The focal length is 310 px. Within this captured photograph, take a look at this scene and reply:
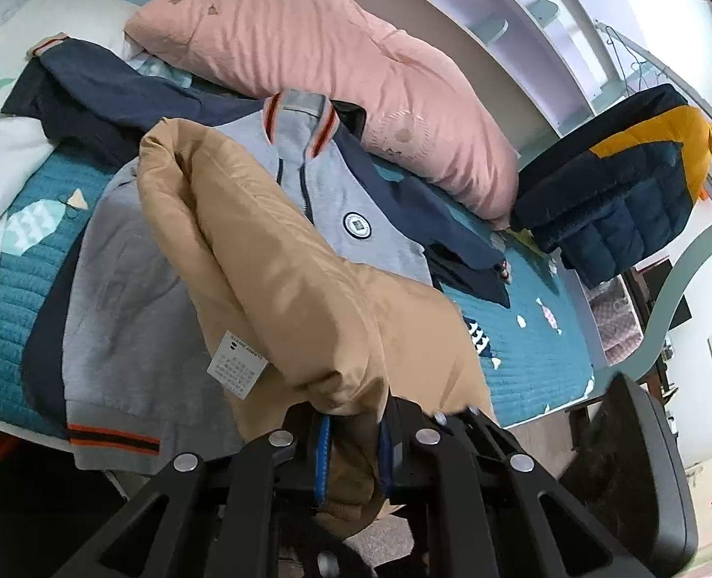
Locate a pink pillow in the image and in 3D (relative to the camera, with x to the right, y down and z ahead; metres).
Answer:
(333, 61), at (-0.037, -0.395, 0.433)

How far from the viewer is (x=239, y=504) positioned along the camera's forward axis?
51mm

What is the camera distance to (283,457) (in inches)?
2.78

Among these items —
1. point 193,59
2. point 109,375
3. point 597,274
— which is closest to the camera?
point 109,375

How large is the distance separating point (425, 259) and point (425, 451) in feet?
1.54

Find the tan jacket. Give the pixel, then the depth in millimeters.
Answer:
(273,258), 103 millimeters

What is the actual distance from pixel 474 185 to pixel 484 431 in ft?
2.07

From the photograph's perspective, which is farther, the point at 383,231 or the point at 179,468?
the point at 383,231

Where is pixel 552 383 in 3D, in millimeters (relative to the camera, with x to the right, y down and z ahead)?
(521, 244, 676)

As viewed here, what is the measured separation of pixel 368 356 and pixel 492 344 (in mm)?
553

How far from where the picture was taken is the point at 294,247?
108 mm

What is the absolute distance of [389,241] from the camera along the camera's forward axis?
0.49 metres

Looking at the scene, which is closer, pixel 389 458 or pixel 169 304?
pixel 389 458

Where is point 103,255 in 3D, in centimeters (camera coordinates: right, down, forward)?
(-23.6, -3.5, 22.1)

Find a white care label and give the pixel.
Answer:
(237,367)

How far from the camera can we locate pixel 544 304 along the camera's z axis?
864 millimetres

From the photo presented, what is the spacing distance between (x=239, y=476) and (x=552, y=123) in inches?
60.46

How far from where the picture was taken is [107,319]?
203 millimetres

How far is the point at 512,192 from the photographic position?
2.299ft

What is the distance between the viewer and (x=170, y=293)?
0.831 ft
